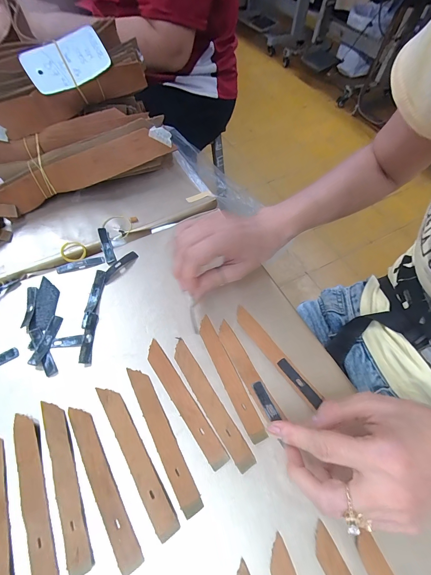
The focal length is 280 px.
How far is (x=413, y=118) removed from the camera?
0.833 ft

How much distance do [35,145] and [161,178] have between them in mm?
163

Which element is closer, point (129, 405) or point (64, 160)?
point (129, 405)

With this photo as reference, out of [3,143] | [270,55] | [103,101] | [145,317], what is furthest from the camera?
[270,55]

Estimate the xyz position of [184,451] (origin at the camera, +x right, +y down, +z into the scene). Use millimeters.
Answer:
(-26, 139, 232)

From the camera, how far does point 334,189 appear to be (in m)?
0.332

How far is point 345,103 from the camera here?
6.206 ft

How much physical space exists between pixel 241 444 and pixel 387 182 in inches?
13.99

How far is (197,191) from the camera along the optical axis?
40.0cm

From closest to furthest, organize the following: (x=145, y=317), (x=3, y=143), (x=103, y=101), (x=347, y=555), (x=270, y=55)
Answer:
(x=347, y=555) → (x=145, y=317) → (x=3, y=143) → (x=103, y=101) → (x=270, y=55)

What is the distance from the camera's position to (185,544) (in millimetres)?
202

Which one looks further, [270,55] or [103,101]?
[270,55]

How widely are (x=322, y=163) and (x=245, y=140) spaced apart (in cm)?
57.5

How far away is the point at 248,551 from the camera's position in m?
0.202

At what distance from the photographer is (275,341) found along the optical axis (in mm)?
288

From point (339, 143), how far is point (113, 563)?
226.3cm

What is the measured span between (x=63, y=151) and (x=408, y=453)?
451mm

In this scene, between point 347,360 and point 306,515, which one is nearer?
point 306,515

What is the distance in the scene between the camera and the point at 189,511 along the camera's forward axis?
0.208m

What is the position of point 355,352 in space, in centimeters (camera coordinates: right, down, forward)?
(17.9, 8.3, 35.2)

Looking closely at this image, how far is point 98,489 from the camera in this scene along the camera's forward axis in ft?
0.709

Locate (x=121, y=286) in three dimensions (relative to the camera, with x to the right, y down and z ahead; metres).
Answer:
(-0.108, -0.001, 0.315)

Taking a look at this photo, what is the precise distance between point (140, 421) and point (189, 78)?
77.8cm
